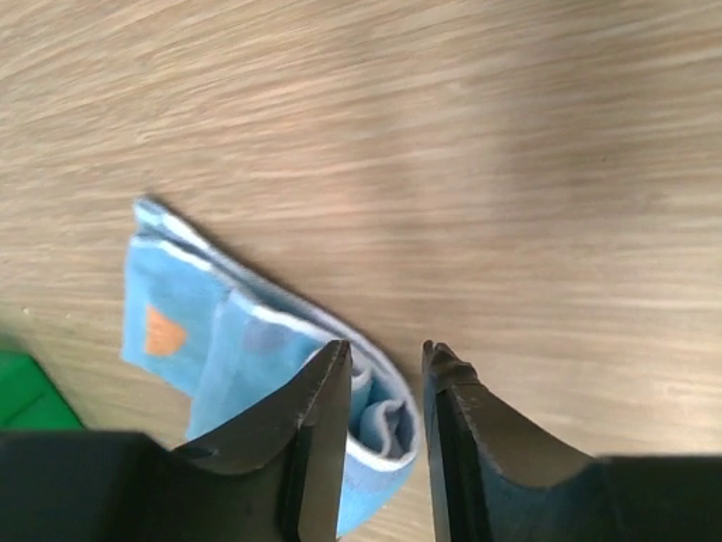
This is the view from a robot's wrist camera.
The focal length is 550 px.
the blue towel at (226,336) ahead of fingertips along the gripper's axis: 0.070 meters
hand lateral shift for the blue towel: 0.080 meters left
